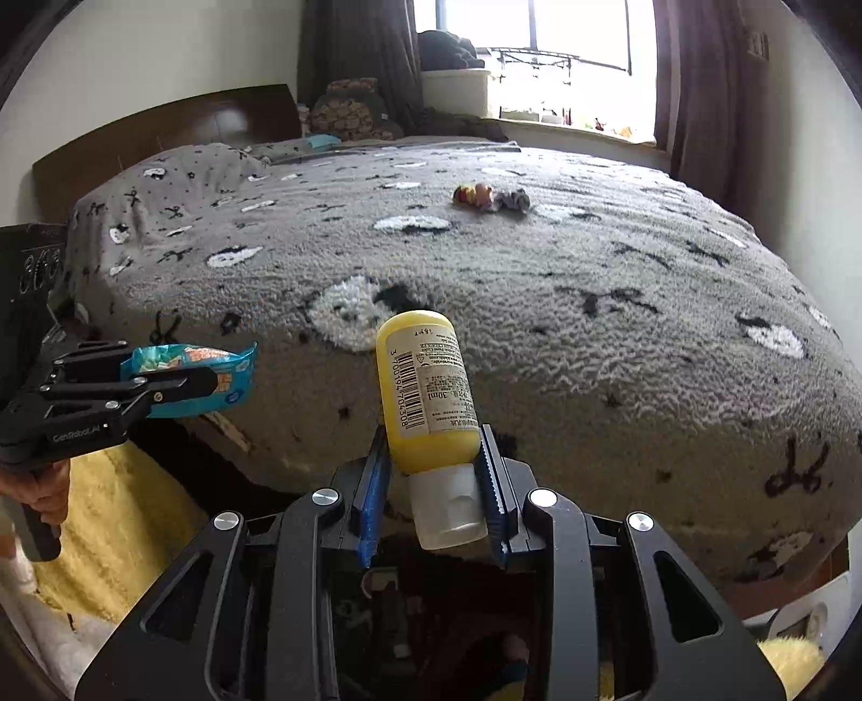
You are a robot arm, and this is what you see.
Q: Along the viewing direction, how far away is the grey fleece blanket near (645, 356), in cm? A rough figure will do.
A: 18
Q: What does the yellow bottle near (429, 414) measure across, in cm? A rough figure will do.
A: 3
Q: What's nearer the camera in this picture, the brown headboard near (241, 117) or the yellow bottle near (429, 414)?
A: yellow bottle
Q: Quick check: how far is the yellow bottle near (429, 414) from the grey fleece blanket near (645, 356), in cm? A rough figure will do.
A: 16
